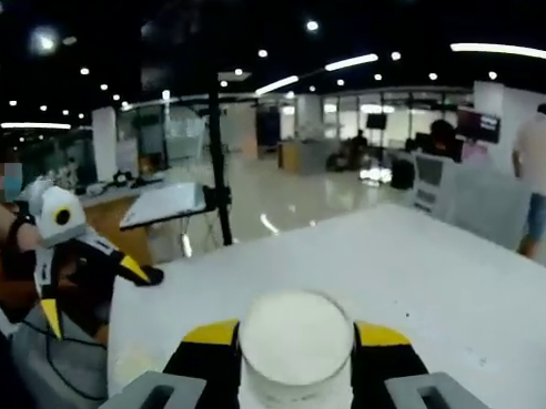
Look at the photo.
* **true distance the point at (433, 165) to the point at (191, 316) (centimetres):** 191
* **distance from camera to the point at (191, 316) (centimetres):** 44
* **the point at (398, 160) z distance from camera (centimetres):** 413
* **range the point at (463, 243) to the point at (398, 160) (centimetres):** 405
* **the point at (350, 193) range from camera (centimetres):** 411
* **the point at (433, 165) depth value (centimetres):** 155
